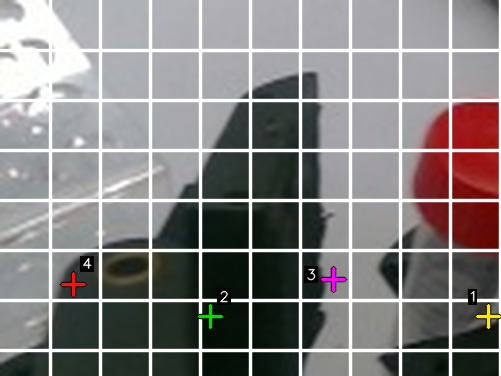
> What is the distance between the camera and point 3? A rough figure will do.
274 mm.
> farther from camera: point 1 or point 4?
Point 1.
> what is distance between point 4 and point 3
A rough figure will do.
207 mm.
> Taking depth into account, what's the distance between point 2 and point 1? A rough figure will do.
58 mm.
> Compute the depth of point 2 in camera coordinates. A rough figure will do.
81 mm.
